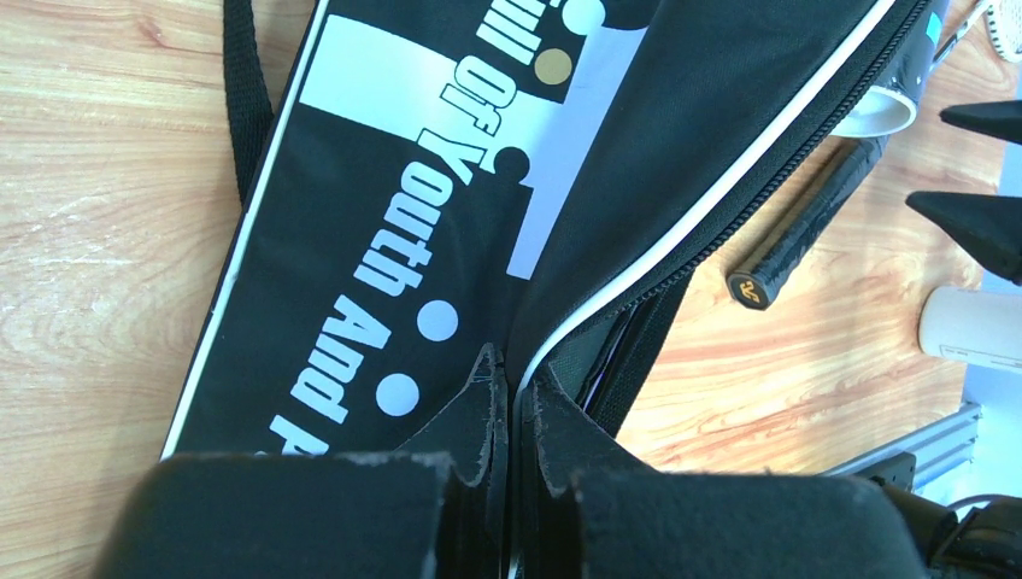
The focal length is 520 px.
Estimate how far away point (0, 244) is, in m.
0.146
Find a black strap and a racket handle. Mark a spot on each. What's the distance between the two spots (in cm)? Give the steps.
Black strap: at (250, 111), depth ≈ 17.4 cm
Racket handle: at (757, 278), depth ≈ 31.3 cm
Offset across the image ≈ 23.9 cm
Depth offset = 31.3 - 17.4 = 13.9 cm
Total distance = √(offset across the image² + depth offset²) = √(23.9² + 13.9²) = 27.6 cm
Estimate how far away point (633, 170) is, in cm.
12.3
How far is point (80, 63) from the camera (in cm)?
14.9
